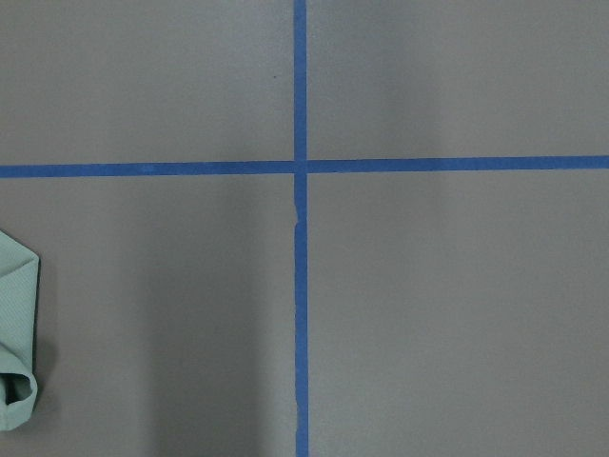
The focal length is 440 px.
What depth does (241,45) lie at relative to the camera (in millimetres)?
347

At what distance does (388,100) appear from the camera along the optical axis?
0.344 meters

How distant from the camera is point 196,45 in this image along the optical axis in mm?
347

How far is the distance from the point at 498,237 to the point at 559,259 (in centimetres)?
5.0

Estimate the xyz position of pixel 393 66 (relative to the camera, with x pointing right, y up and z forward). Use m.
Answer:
(0.069, 0.126, 0.344)

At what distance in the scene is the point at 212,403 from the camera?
0.340 m

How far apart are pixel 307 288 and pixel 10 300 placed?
8.81 inches

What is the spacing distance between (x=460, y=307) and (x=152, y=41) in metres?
0.318

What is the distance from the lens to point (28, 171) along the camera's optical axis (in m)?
0.347

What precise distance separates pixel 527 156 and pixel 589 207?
6.1 cm

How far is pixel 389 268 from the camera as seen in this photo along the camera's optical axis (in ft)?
1.117

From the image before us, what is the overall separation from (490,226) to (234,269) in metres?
0.201

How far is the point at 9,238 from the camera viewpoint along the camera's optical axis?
1.128ft

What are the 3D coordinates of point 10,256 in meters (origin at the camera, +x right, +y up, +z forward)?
(-0.232, -0.023, 0.345)

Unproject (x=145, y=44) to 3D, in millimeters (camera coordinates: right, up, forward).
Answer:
(-127, 145, 348)

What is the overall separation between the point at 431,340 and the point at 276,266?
0.132 meters

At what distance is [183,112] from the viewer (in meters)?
0.346

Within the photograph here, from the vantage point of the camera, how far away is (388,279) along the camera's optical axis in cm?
34.0
